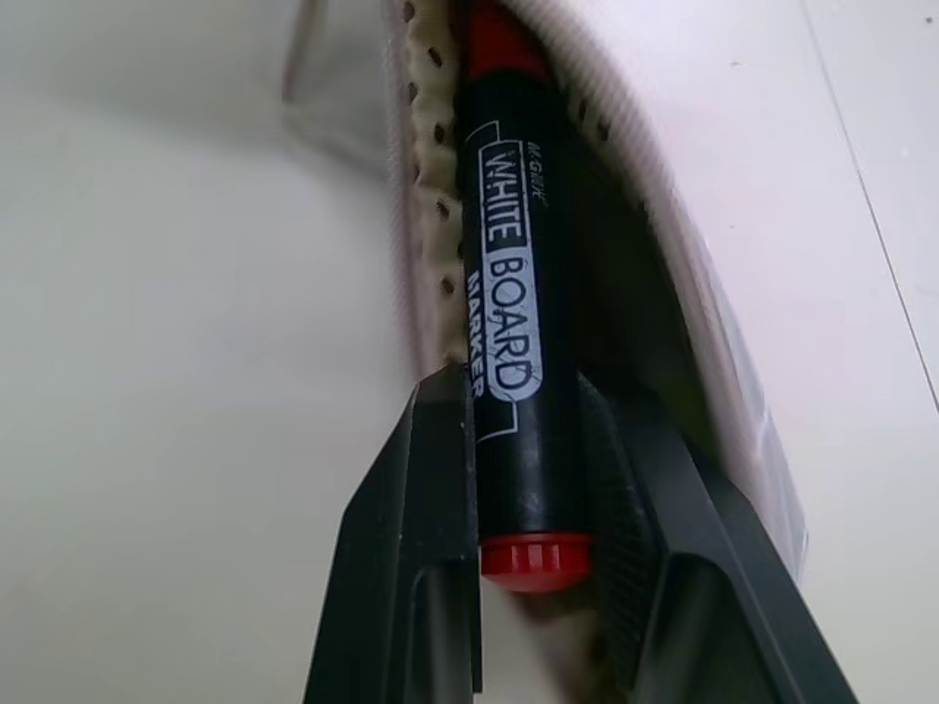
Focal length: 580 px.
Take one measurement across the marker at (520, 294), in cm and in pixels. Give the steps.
Physical span ≈ 1.6 cm
Opposite edges: (466, 298), (566, 292)
Apparent span = √((566 - 466)² + (298 - 292)²) = 100 px
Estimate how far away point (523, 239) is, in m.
0.092
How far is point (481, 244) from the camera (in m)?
0.093
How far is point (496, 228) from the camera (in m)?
0.093
